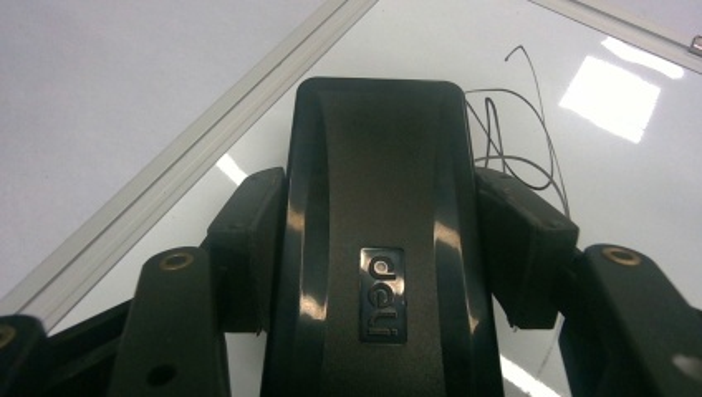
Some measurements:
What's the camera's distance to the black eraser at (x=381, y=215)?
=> about 3.1in
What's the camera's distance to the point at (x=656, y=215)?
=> about 5.0in
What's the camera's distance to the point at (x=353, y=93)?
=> about 3.7in
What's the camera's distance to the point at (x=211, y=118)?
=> about 5.6in
